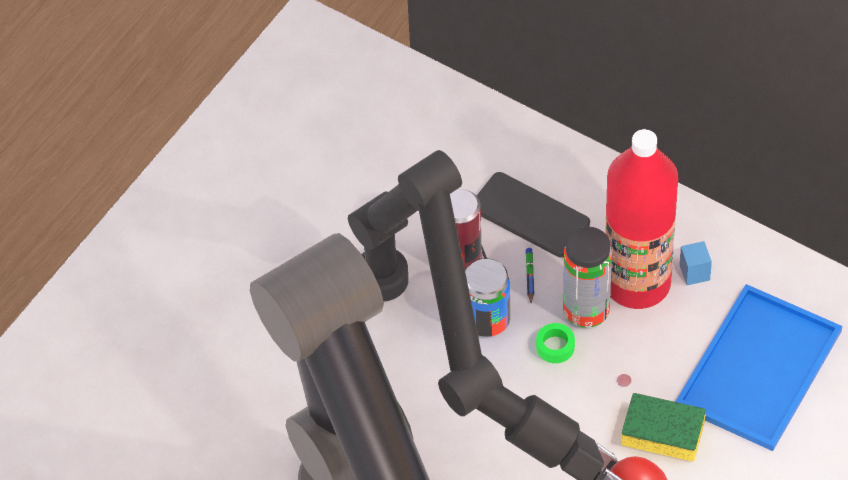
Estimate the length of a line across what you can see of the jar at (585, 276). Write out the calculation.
True span ≈ 5.9 cm
Endpoints: (563, 276), (610, 278)
Span in the image = √((610 - 563)² + (278 - 276)²) = 47 px
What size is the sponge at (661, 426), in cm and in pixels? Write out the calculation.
True span ≈ 9.6 cm
Endpoints: (625, 418), (700, 435)
Span in the image = √((700 - 625)² + (435 - 418)²) = 77 px
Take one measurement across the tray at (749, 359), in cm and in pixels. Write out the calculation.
True span ≈ 14.0 cm
Endpoints: (713, 338), (806, 392)
Span in the image = √((806 - 713)² + (392 - 338)²) = 108 px
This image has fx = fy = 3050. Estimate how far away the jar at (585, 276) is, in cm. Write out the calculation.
Depth = focal length · true span / span in the image = 3050 · 5.9 / 47 = 382.9 cm
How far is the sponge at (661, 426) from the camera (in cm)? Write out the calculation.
Depth = focal length · true span / span in the image = 3050 · 9.6 / 77 = 380.3 cm
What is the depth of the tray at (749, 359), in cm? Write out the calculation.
Depth = focal length · true span / span in the image = 3050 · 14.0 / 108 = 395.4 cm
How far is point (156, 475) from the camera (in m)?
3.826
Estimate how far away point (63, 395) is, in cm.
389.7
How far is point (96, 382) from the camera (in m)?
3.907
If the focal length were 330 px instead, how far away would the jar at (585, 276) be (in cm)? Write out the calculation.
Depth = focal length · true span / span in the image = 330 · 5.9 / 47 = 41.4 cm
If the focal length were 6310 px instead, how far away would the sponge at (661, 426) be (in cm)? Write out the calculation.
Depth = focal length · true span / span in the image = 6310 · 9.6 / 77 = 786.7 cm
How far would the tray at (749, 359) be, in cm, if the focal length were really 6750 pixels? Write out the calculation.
Depth = focal length · true span / span in the image = 6750 · 14.0 / 108 = 875.0 cm
